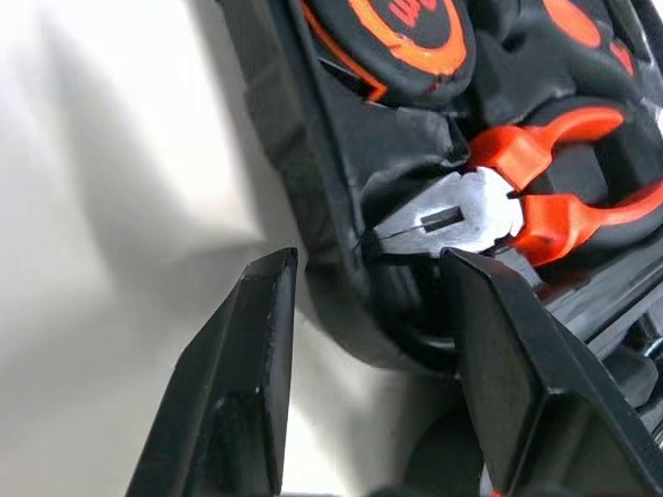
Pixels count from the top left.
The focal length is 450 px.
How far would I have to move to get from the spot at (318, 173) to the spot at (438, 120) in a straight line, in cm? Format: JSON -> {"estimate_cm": 4.4}
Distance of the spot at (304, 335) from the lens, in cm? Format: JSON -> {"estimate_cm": 10.9}
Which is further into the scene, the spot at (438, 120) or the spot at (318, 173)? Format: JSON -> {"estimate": "spot at (438, 120)"}
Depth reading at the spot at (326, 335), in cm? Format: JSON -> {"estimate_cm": 11.3}
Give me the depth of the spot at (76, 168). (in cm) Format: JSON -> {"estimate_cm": 9.0}
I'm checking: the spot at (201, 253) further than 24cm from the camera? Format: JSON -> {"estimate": false}
